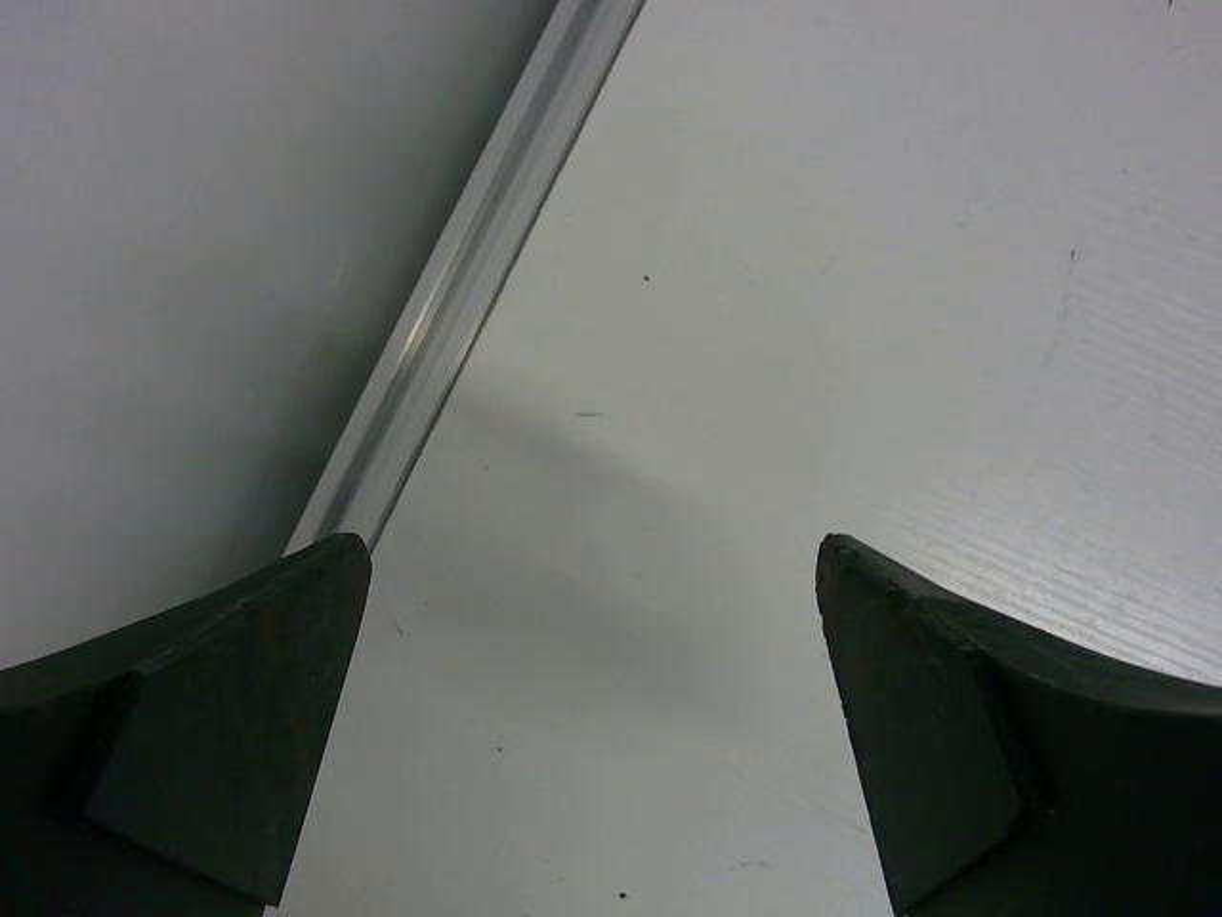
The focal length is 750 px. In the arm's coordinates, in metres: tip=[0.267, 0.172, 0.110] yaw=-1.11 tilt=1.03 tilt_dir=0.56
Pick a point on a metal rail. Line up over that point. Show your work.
Metal rail: pixel (480, 251)
Where the gripper would land: (654, 560)
Gap right in the picture ≈ -0.068 m
Gap up in the picture ≈ 0.121 m
Picture right, in the arm's axes = (cos(yaw), sin(yaw)) = (cos(-1.11), sin(-1.11)) = (0.445, -0.896)
Picture up, in the arm's axes = (-sin(yaw), cos(yaw)) = (0.896, 0.445)
Move = gap right · picture right + gap up · picture up = -0.068 · (0.445, -0.896) + 0.121 · (0.896, 0.445) = (0.078, 0.115) m
Goal = tip + move = (0.267, 0.172) + (0.078, 0.115) = (0.345, 0.287) m
Length of the move = √(0.078² + 0.115²) = 0.139 m
Lined up to begin with (within 0.02 m)? 0.139 ≥ 0.02, so no
